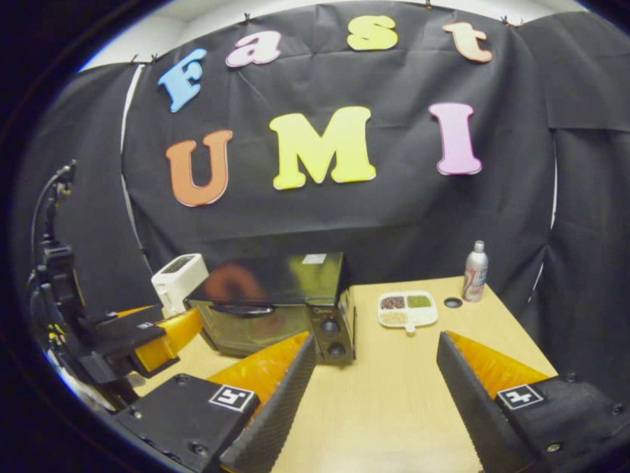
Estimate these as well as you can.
### Judging by depth only, is the spot at pixel (399,112) nearer to the viewer than the table @ (378,413)?
No.

### Along the viewing direction, how far away is the spot at pixel (505,119)? Reply in plain English.
Measured from the camera, the spot at pixel (505,119) is 564 mm away.

### Roughly how far is the spot at pixel (210,138) from the table @ (378,413) in the actual scene? Reply in plain English.
In the real scene, the spot at pixel (210,138) and the table @ (378,413) are separated by 991 mm, point to point.

### For this image, determine the depth of the spot at pixel (297,257). Reply in plain English.
In camera coordinates, the spot at pixel (297,257) has a depth of 602 mm.

### Say the depth of the spot at pixel (512,221). Reply in plain English.
The spot at pixel (512,221) lies at roughly 655 mm from the camera.

